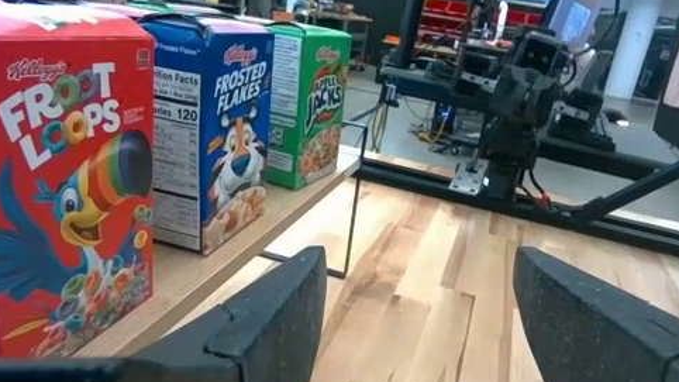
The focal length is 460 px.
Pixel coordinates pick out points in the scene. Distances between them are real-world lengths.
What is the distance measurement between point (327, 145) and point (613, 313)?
33.6cm

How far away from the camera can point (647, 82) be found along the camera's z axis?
468.0cm

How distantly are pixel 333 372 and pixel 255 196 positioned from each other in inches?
7.07

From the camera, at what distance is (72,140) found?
0.523 ft

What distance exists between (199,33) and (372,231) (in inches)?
18.10

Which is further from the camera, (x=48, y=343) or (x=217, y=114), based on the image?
(x=217, y=114)

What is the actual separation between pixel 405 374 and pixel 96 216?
0.302 m

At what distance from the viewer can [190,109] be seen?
0.756ft

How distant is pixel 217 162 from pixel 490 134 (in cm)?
58.3

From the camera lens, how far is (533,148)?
2.379 feet

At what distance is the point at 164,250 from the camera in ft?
0.864

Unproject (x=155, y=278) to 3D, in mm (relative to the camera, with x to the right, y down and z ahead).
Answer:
(-92, 44, 240)

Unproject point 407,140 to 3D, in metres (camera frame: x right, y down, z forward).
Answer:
(0.631, -0.464, 4.135)

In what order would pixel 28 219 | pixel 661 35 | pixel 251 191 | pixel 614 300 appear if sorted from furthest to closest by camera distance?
1. pixel 661 35
2. pixel 251 191
3. pixel 28 219
4. pixel 614 300

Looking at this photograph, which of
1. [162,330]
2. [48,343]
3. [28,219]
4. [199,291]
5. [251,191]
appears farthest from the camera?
[251,191]

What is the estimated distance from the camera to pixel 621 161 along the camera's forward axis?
3.368 ft

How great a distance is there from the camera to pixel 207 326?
0.069 m

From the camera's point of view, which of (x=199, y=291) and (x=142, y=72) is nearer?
(x=142, y=72)

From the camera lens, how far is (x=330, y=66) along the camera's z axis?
1.194 feet

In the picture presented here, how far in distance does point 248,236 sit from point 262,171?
0.044m

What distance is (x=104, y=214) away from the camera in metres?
0.181

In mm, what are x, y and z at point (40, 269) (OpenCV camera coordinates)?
(-99, 26, 160)

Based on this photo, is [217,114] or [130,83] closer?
[130,83]
